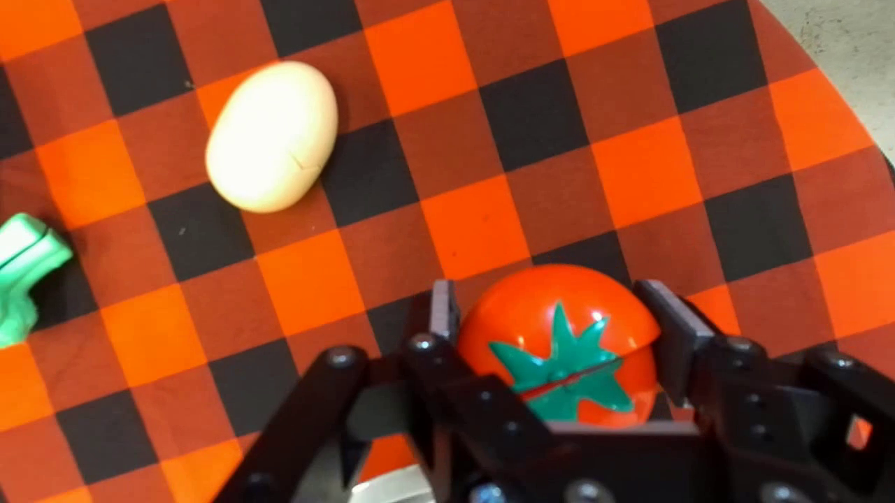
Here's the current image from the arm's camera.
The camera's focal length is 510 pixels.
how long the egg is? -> 65 millimetres
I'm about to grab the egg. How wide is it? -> 45 millimetres
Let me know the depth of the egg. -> 202 millimetres
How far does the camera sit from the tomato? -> 143 millimetres
